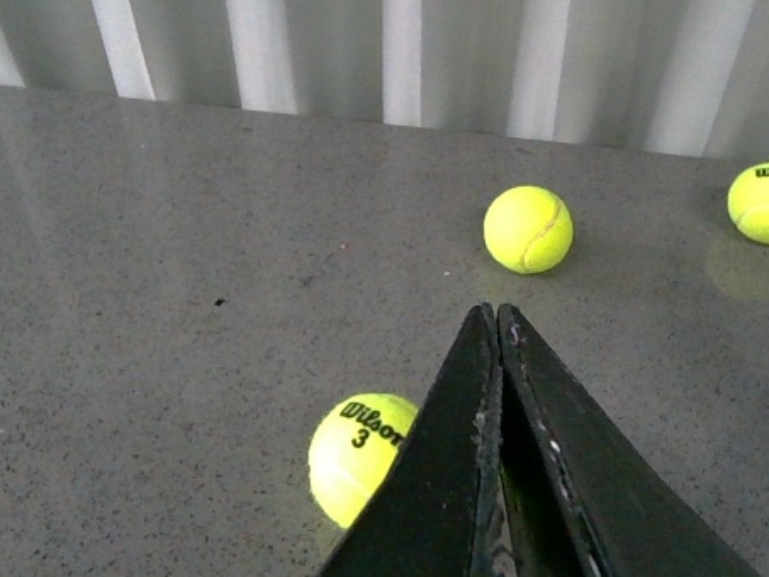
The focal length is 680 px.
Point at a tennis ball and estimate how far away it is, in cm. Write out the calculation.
Location: (357, 442)
Opposite edges: (323, 509), (380, 394)
Apparent span = √((380 − 323)² + (509 − 394)²) = 128 px
True span ≈ 6.1 cm
Depth = focal length × true span / apparent span = 680 × 6.1 / 128 = 32.4 cm
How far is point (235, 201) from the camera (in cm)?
59.6
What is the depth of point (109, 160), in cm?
64.5
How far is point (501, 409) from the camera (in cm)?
8.0
